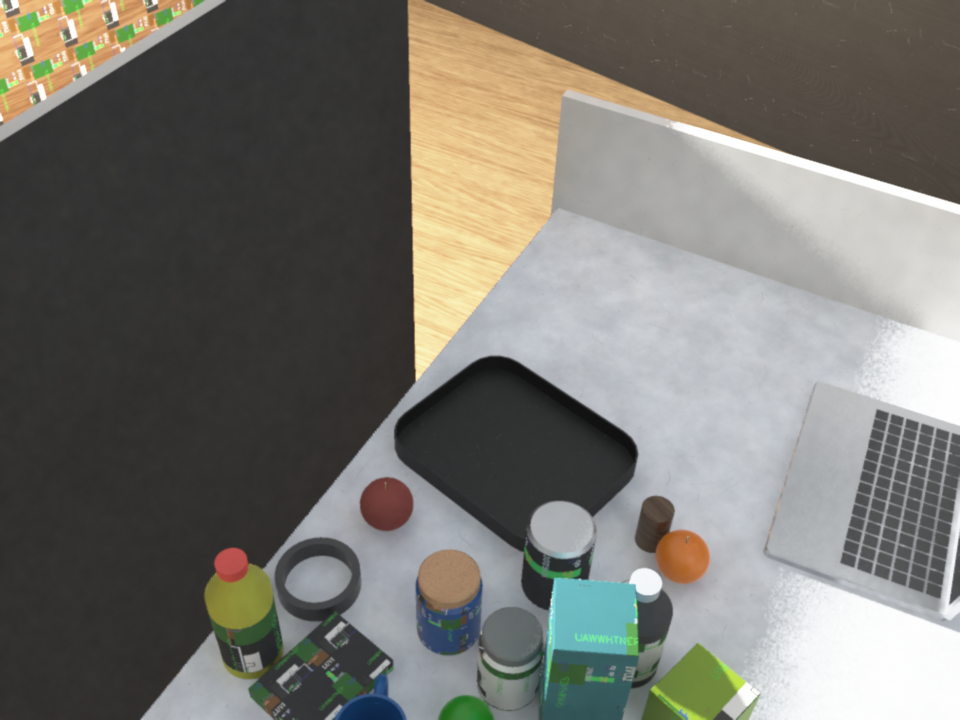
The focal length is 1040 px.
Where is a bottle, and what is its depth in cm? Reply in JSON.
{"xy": [243, 616], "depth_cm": 99.4}
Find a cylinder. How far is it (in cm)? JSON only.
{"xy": [653, 522], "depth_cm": 116.1}
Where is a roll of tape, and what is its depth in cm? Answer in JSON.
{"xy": [311, 551], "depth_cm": 117.6}
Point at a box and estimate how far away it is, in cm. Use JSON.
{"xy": [321, 673], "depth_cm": 106.1}
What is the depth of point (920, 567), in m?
1.18
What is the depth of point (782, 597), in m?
1.16
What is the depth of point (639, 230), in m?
1.62
